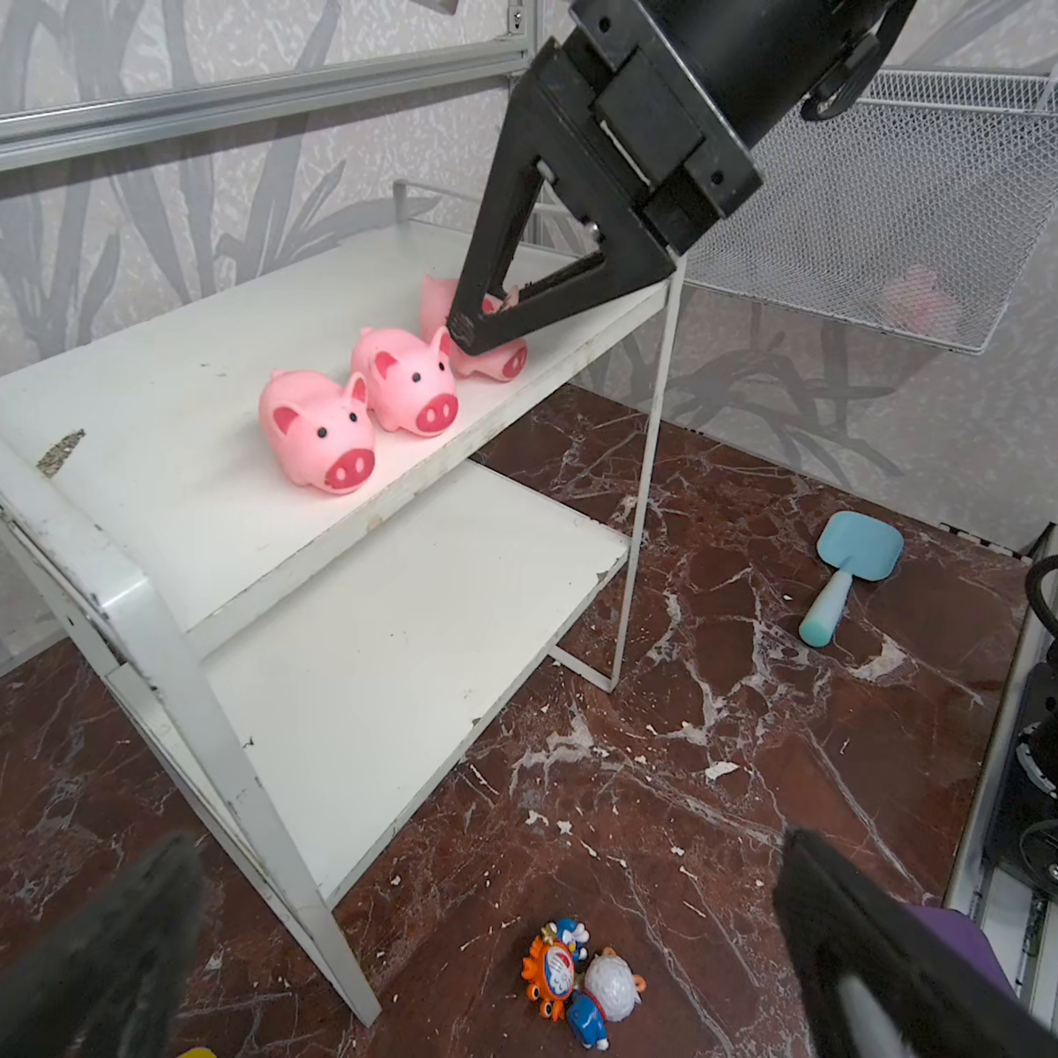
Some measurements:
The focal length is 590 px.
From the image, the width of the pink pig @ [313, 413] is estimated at 3 centimeters.
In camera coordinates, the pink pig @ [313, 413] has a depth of 18 centimeters.
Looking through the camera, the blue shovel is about 62 centimeters away.
